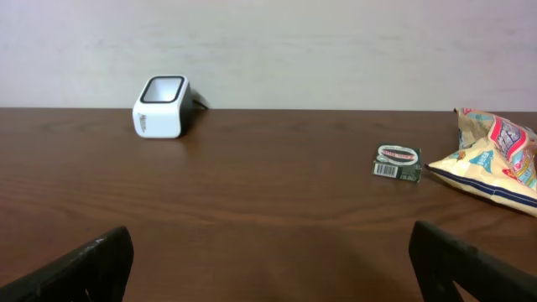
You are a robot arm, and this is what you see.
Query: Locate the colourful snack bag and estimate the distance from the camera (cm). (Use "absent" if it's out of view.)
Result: (495, 159), 35 cm
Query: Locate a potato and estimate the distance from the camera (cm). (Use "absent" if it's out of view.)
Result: absent
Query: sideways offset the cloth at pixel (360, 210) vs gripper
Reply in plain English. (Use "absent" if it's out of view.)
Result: absent
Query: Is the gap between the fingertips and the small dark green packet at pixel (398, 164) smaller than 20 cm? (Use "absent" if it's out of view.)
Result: no
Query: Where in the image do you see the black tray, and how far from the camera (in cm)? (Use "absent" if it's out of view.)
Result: absent
